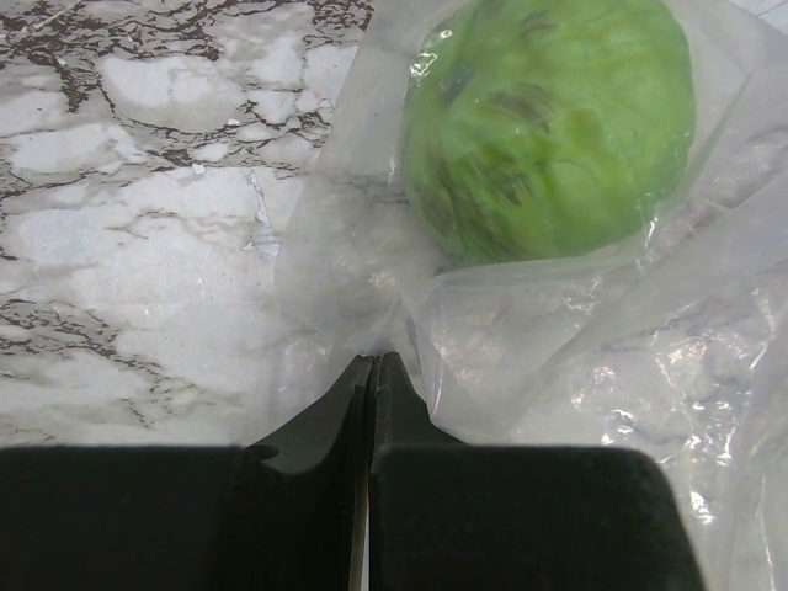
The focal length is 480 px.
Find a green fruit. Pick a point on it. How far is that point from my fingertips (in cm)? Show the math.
Where the fingertips would meet: pixel (375, 362), depth ≈ 14.9 cm
Green fruit: pixel (548, 116), depth ≈ 9.9 cm
Ahead = object depth − fingertip depth = 9.9 − 14.9 = -5.0 cm
Right of the fingertips ≈ 3.8 cm
Down from the fingertips ≈ -5.7 cm
Total distance = √(ahead² + right² + down²) = √((-5.0)² + 3.8² + (-5.7)²) = 8.5 cm
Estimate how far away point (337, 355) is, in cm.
15.2
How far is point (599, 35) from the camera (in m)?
0.10
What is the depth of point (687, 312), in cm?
17.4
